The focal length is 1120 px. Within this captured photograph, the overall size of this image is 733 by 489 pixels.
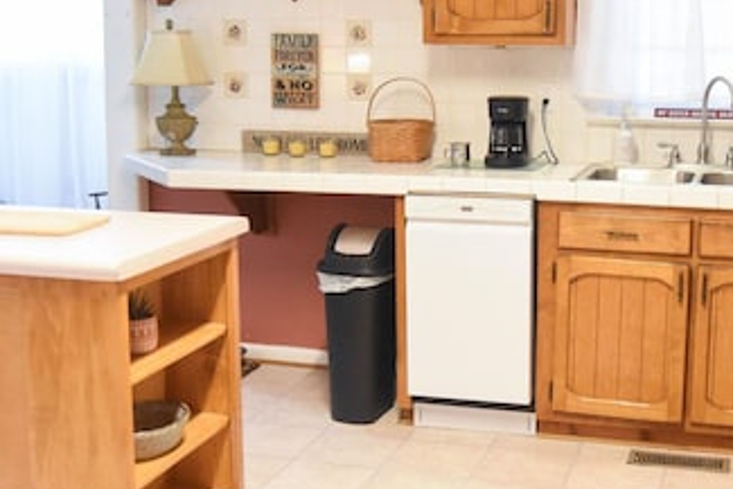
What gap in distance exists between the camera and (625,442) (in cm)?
391

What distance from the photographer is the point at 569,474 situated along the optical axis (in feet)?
12.0

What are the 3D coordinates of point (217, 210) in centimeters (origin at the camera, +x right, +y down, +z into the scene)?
(-64, -15, 491)

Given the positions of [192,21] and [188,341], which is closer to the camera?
[188,341]

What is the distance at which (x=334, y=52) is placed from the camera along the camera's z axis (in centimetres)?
462

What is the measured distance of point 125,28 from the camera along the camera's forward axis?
15.8 ft

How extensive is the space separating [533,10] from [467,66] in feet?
1.73

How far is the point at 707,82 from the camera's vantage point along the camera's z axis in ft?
13.4

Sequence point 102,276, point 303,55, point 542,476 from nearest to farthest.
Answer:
point 102,276, point 542,476, point 303,55

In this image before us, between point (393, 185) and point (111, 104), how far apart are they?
158 centimetres

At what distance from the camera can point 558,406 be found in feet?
12.8

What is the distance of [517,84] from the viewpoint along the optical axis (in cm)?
435

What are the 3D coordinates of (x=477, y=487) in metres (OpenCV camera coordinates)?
(0.35, 0.77, 3.56)

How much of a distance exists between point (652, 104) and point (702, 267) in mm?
816

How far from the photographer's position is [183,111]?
15.5ft

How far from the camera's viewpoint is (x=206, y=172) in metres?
4.22

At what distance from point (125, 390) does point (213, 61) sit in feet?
8.24

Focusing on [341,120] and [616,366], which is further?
[341,120]

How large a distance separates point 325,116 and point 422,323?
1143mm

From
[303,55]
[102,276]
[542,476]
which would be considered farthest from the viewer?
[303,55]

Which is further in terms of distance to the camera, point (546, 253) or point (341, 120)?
point (341, 120)

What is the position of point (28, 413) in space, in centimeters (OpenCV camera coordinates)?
(-77, 39, 267)

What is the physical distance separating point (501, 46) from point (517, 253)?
2.88 feet
